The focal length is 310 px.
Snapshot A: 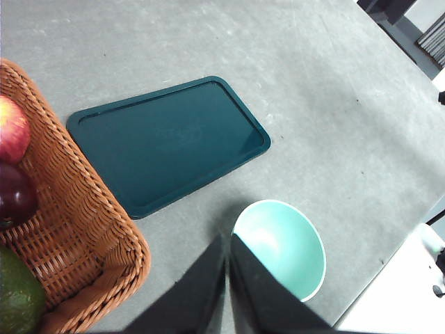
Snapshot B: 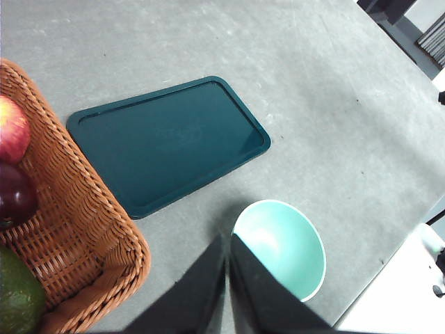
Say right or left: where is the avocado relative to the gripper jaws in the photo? Left
